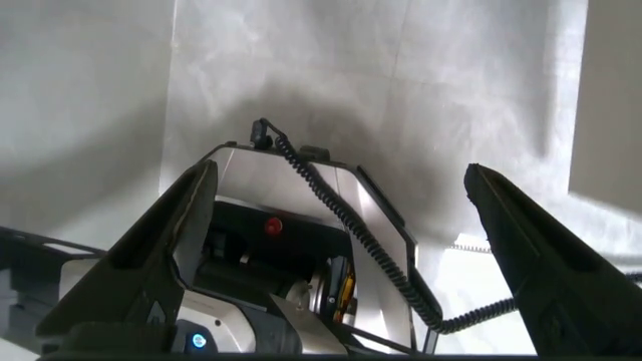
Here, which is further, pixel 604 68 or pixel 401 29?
pixel 401 29

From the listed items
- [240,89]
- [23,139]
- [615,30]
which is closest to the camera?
[615,30]

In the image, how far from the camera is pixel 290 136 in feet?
2.543

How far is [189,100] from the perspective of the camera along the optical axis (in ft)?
2.750

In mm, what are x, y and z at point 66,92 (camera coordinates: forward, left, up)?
(612, 475, 161)

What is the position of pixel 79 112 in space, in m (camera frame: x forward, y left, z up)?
(0.643, 0.473, 0.129)

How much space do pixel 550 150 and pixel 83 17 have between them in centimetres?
92.2

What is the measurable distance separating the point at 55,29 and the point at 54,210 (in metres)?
0.335

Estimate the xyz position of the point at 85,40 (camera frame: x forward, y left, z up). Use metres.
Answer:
(0.620, 0.445, 0.262)

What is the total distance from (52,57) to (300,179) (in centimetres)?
49.2

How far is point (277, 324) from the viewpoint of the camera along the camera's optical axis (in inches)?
15.56

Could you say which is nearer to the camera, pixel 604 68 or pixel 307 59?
pixel 604 68

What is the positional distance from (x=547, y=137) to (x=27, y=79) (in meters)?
0.940

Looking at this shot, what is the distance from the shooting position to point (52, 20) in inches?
22.06

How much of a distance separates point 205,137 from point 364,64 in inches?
17.04

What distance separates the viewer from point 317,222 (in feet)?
1.721

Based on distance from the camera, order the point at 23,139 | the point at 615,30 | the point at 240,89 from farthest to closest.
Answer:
the point at 240,89 → the point at 23,139 → the point at 615,30

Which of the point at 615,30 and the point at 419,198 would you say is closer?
the point at 615,30

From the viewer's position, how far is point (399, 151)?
71.8 centimetres

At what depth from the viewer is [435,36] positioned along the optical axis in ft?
2.198

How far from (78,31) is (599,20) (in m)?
0.829

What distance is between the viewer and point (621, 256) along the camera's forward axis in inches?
24.67

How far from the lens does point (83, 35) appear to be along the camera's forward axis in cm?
61.4
